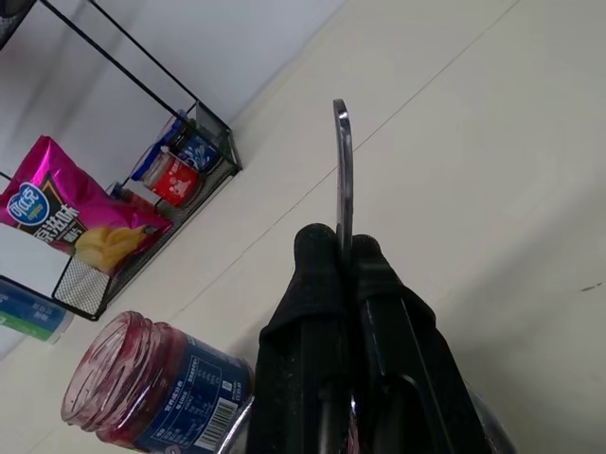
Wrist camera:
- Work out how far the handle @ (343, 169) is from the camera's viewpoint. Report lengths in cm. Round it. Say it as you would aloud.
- Eight centimetres.
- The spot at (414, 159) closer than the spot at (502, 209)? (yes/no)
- No.
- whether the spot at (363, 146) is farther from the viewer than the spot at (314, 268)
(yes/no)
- Yes.
